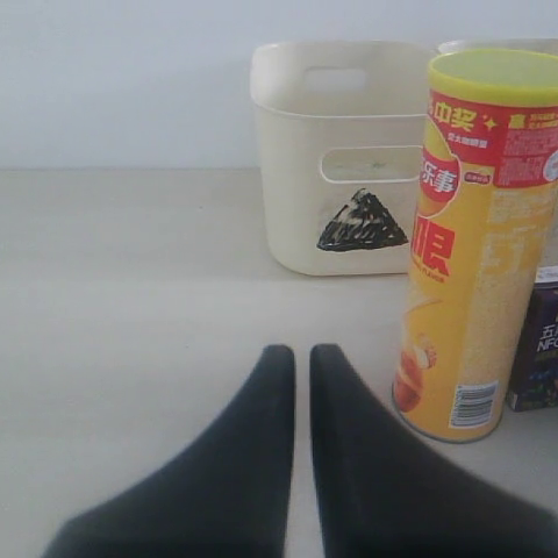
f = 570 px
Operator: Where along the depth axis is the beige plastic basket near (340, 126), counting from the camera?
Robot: Around 0.399 meters.
